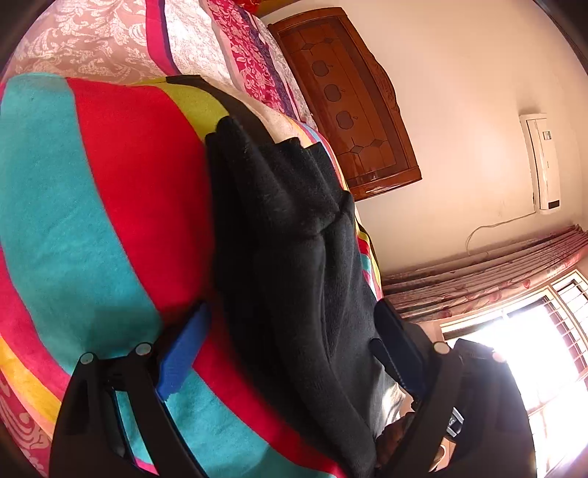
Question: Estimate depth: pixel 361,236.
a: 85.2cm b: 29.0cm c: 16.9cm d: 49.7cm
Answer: d

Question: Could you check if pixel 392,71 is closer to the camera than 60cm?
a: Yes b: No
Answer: b

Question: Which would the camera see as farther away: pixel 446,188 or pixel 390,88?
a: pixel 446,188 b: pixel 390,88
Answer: a

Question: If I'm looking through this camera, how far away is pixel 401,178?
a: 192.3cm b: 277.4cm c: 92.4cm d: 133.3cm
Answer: d

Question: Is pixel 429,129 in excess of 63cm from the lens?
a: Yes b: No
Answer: a

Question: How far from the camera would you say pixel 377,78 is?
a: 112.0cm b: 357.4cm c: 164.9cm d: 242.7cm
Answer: a

